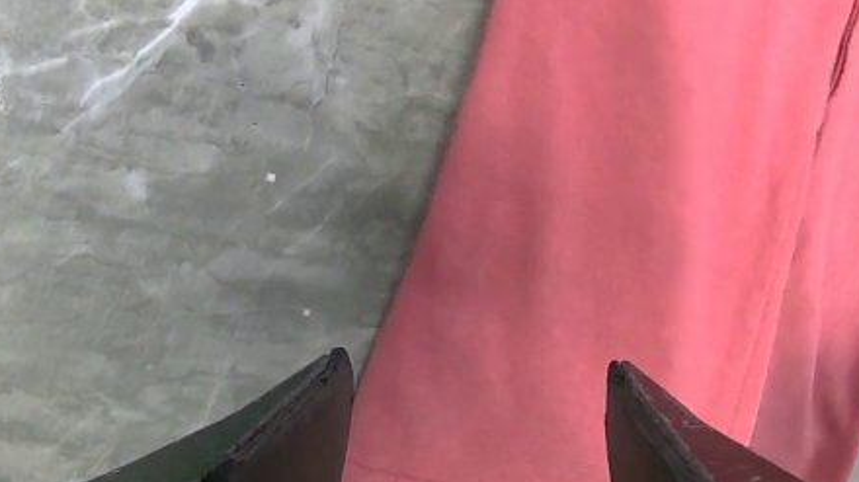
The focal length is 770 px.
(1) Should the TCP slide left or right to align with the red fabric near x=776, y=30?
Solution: Hmm, right.
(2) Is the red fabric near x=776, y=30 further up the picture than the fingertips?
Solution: Yes.
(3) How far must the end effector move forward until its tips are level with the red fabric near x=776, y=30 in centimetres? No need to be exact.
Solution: Estimated 15 centimeters.
